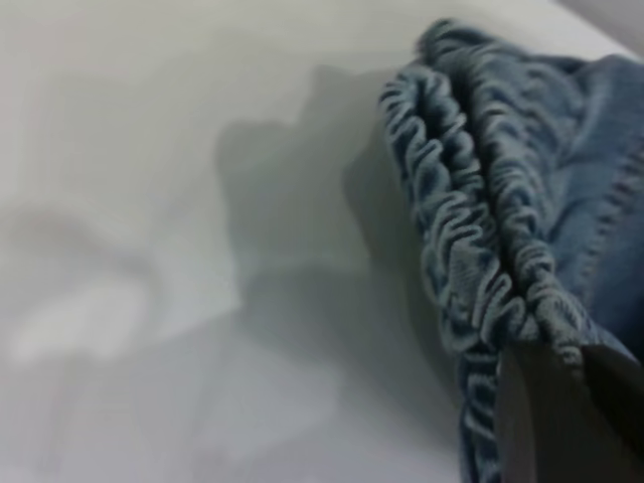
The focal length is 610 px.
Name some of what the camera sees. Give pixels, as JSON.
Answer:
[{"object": "ruched waistband", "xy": [453, 230]}]

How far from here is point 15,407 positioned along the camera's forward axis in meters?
0.160

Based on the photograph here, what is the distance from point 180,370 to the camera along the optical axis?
0.184 m

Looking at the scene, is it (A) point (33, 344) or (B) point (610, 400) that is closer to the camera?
(B) point (610, 400)

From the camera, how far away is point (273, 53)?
0.219 m

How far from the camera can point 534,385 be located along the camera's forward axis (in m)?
0.107

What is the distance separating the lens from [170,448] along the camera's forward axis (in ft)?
0.587

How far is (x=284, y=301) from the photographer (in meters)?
0.207

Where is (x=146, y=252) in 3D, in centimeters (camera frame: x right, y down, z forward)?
(-5.4, 0.1, 18.4)

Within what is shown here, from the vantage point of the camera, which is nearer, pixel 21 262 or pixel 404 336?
pixel 21 262

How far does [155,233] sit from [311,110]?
2.98 inches

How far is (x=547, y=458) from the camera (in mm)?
86

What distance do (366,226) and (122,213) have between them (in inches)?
3.53

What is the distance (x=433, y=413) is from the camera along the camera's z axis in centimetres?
23.4

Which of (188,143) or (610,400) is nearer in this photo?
(610,400)

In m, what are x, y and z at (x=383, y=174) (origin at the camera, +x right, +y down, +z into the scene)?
(0.021, -0.029, 0.239)

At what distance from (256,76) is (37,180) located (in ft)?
0.265

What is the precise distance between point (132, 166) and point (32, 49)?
1.61 inches
